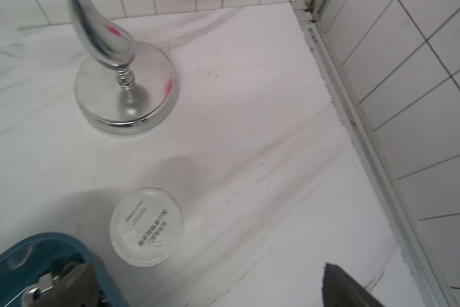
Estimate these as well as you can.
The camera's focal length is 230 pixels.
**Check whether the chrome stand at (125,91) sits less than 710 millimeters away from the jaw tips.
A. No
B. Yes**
B

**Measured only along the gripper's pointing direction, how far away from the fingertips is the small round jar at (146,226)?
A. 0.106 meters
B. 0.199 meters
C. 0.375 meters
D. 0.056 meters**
A

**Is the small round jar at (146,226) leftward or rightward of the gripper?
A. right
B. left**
B

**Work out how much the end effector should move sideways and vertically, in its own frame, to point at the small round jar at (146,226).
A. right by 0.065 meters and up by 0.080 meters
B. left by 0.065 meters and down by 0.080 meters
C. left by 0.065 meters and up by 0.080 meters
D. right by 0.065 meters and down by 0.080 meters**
B

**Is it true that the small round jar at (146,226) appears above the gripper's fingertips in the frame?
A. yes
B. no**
A

